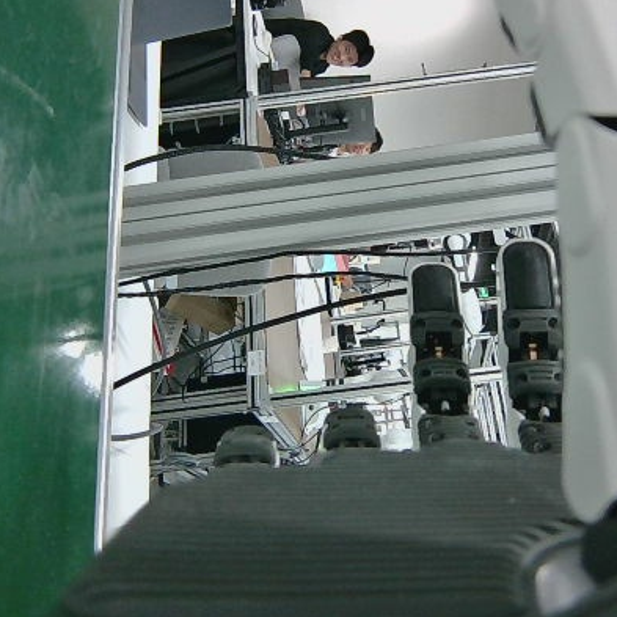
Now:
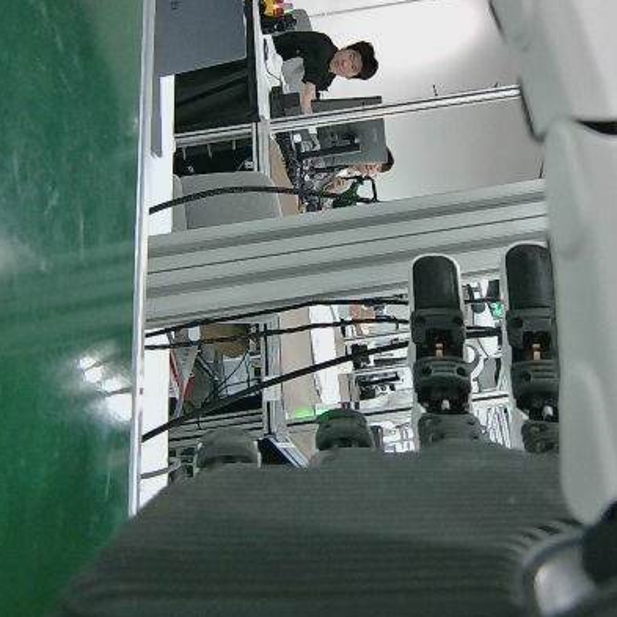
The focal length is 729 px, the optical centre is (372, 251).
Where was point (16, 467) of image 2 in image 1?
out of view
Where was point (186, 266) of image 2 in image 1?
[164, 215]
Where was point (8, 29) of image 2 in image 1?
out of view
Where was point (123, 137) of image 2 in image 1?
[98, 74]
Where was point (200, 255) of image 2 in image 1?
[177, 204]
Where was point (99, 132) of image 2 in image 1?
[73, 64]
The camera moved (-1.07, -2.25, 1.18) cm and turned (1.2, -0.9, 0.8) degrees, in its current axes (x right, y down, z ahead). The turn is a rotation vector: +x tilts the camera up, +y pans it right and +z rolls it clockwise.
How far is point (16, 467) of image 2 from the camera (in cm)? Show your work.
Match in image 1: out of view, so can't triangulate
Estimated depth ≈ 20.4 cm
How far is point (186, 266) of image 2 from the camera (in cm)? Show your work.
Match in image 1: (164, 215)
Lens distortion: small
Corrected for the turn = (164, 215) rotated by (-1.2, 0.9, -0.8) degrees = (176, 233)
Shift in y = 233 - 266 = -33 px
Pixels from centre = 233 - 251 = -18 px
Depth = (focal length × move down - pixels from centre × move ahead) / shift = (729 × (-2.25) - (-18) × 1.18) / (-33) = (-1640.25 - (-21.24)) / (-33) = -1619.01 / (-33) = 49.1 cm
